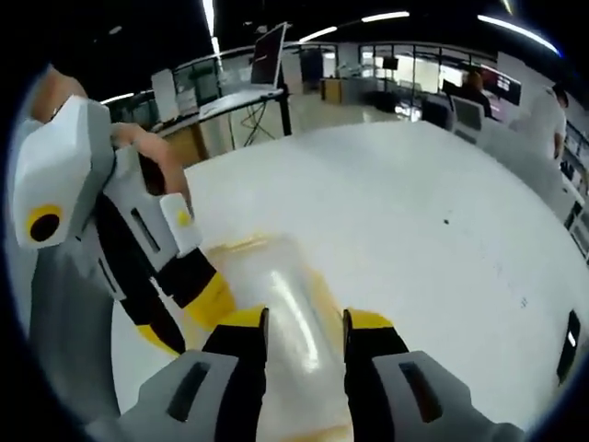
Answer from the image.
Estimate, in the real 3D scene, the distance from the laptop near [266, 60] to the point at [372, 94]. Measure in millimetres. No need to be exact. around 4562 millimeters
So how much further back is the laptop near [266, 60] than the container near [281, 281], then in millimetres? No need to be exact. around 271 millimeters
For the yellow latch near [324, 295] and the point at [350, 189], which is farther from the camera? the point at [350, 189]
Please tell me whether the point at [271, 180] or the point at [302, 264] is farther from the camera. the point at [271, 180]
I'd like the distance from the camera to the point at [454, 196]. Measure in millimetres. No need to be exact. around 310 millimeters
